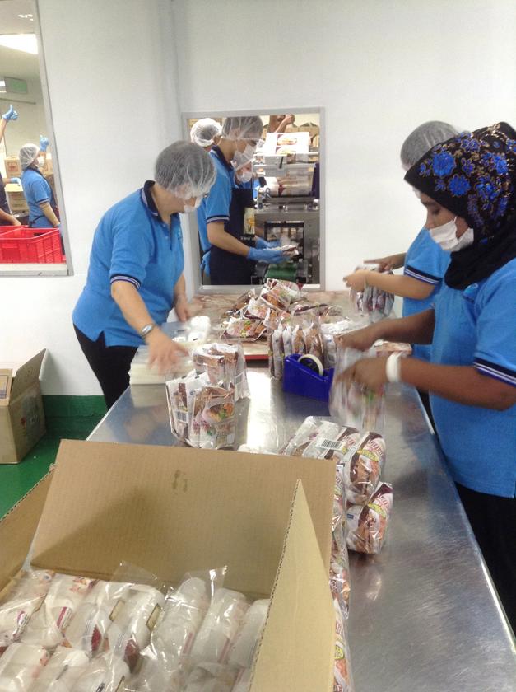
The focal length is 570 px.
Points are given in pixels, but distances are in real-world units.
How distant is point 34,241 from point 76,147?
2.07 feet

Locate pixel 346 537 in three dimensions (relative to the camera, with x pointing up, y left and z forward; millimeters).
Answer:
(-374, -172, 1110)

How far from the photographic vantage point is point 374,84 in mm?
3090

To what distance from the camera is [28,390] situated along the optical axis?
347cm

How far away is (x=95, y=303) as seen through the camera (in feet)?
7.85

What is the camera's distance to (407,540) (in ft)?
3.85

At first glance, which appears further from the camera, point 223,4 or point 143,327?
point 223,4

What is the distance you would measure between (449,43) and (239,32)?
3.65ft

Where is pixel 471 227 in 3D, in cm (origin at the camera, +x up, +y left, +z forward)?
(27, -49, 131)

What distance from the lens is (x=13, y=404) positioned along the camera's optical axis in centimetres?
330

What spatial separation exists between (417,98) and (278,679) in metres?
3.14

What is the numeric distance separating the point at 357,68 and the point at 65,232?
189 cm

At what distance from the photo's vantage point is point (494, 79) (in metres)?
3.02

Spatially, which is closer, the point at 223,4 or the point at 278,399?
the point at 278,399

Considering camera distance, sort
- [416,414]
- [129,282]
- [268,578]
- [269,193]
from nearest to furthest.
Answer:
[268,578] → [416,414] → [129,282] → [269,193]

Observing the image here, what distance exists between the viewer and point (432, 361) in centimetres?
155

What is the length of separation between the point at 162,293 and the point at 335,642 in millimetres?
1863

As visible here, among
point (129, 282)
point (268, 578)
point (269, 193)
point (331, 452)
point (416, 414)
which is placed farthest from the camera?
point (269, 193)

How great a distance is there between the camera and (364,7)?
2971mm

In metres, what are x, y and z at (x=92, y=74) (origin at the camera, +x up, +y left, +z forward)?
(1.48, 0.90, 3.11)

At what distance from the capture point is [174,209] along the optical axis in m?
2.30

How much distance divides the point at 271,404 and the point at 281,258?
1.77 m

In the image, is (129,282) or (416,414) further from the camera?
(129,282)
